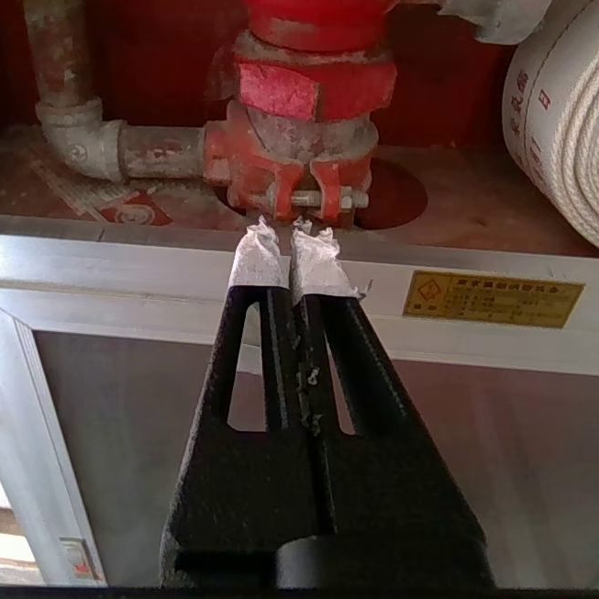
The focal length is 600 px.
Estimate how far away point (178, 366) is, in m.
0.40
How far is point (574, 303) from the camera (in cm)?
32.5
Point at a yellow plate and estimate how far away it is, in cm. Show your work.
Position in the image: (491, 298)
Edges: (406, 292), (576, 305)
Size in the image = sqrt((576 - 406)**2 + (305 - 292)**2) = 170 px
Physical size ~ 9.3 cm
Depth = focal length * physical size / size in the image = 600 * 9.3 / 170 = 32.8 cm
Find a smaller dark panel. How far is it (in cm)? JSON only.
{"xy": [471, 453], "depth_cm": 42.5}
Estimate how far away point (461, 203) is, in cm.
38.8
